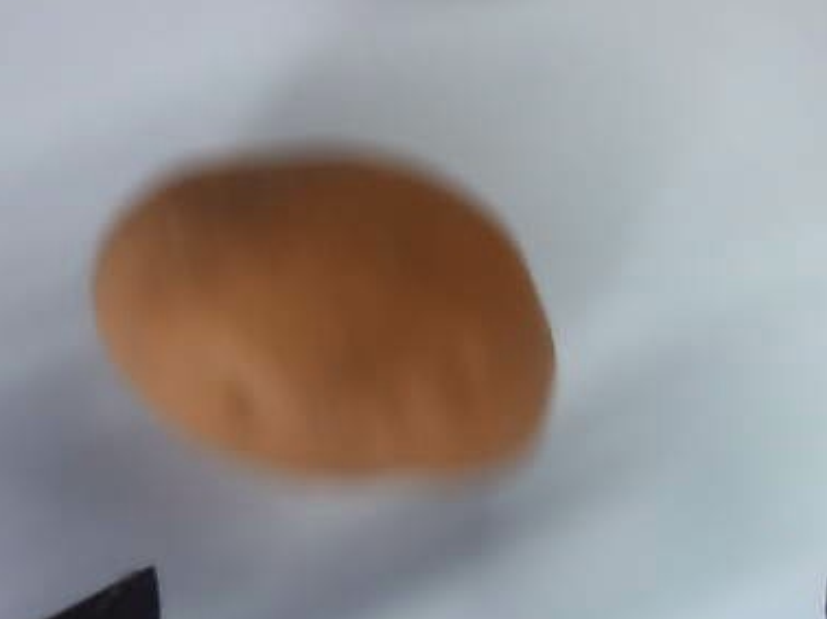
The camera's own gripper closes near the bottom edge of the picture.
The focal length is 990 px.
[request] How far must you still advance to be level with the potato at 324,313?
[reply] About 4.8cm
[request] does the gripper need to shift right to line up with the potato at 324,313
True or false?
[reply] False
